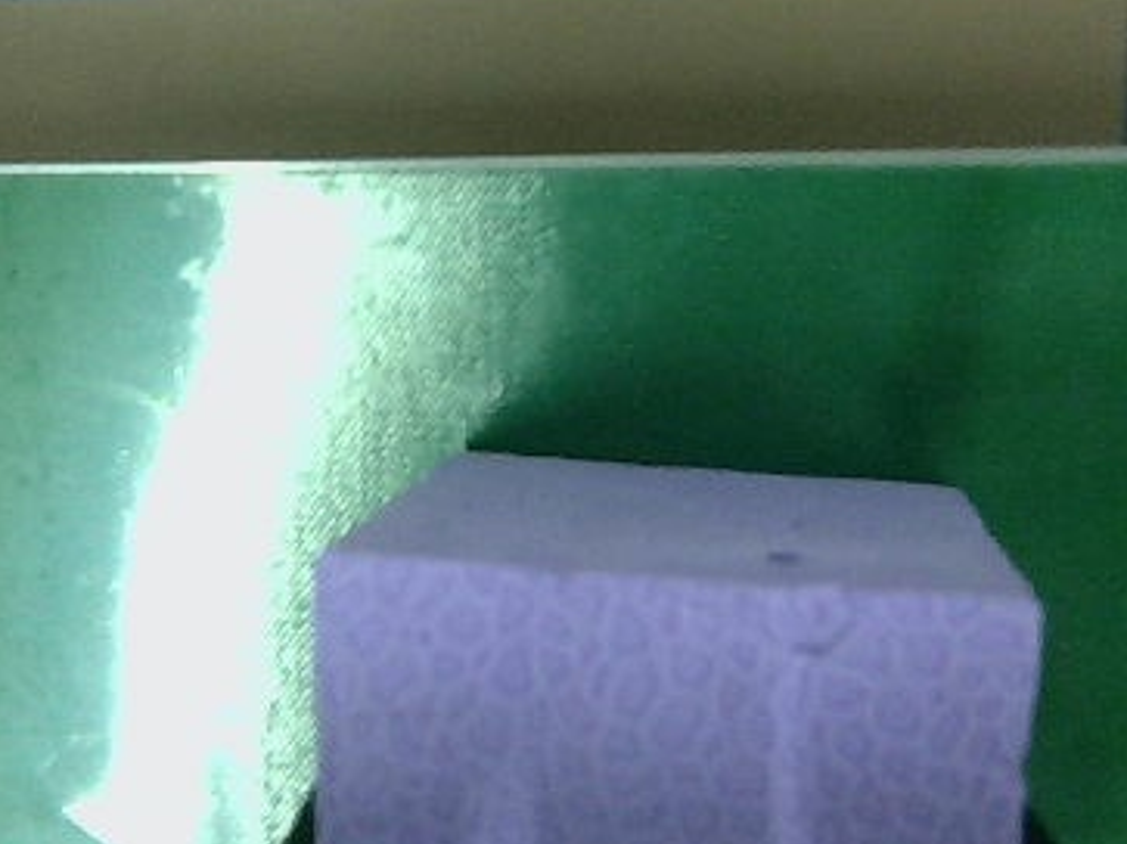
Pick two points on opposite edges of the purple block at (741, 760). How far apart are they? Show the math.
Physical size ~ 6.1 cm
Edge pixels: (324, 760), (1022, 760)
Apparent size = 1022 - 324 = 698 px
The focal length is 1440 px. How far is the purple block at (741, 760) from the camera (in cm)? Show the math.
Distance = focal length * physical size / apparent size = 1440 * 6.1 / 698 = 12.6 cm
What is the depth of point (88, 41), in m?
0.256
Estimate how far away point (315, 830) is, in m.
0.139
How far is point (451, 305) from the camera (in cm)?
17.6
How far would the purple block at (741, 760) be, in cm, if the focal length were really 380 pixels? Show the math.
Distance = focal length * physical size / apparent size = 380 * 6.1 / 698 = 3.3 cm
